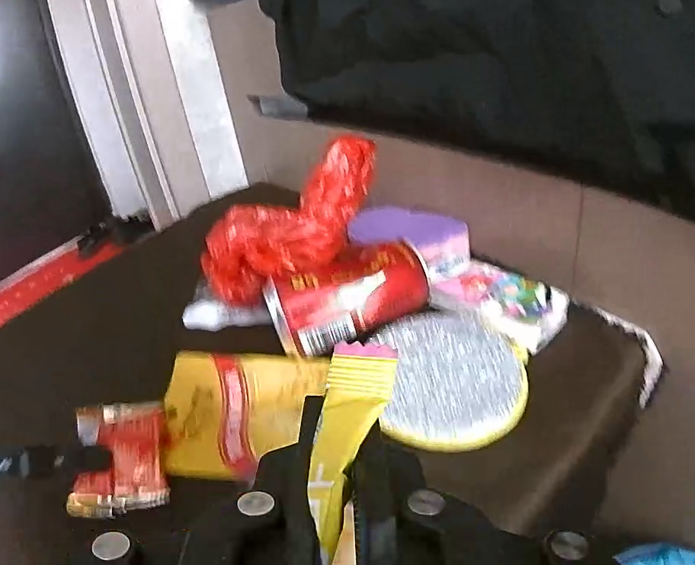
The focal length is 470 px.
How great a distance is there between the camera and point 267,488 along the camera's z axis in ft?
0.284

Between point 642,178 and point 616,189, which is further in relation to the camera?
point 616,189

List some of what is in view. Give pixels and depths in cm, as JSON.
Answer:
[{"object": "red wrapper", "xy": [129, 460], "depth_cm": 25.0}, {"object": "black cloth", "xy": [647, 78], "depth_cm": 19.4}]

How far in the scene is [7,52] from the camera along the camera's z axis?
1350 millimetres

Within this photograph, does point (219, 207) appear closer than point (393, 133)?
No

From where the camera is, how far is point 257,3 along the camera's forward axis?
1.495ft

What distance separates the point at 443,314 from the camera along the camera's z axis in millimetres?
325

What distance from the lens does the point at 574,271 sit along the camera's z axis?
33.1 cm

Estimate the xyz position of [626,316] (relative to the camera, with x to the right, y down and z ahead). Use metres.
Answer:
(0.210, 0.025, 0.307)

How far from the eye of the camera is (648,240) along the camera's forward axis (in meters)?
0.267

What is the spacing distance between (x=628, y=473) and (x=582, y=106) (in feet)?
1.117

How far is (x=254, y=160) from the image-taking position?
25.25 inches

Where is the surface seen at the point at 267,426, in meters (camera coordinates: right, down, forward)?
(-0.050, 0.090, 0.281)

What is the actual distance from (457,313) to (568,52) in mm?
188

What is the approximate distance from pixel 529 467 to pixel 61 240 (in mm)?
2147

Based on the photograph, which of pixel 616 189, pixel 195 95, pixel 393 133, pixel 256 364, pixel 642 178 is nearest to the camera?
pixel 642 178

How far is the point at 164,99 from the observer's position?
1.792ft

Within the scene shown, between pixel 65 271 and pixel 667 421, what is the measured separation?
80.62 inches
